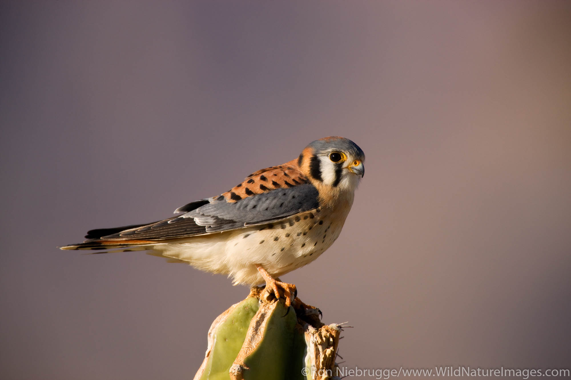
> depth of point x=202, y=261
roughly 18.4 in
> Tell me how far it is between the american kestrel @ x=254, y=219 and point x=202, y=261.
roughly 2.2 in
> Could you estimate how far the american kestrel @ x=254, y=219 is from the camera?
roughly 17.5 in
> What is the distance between the camera and point x=310, y=242?
roughly 17.7 in
> Point x=263, y=217 and point x=310, y=242: distance?
roughly 1.5 in
> I want to know how far point x=319, y=230 is from the camera.
roughly 17.8 in
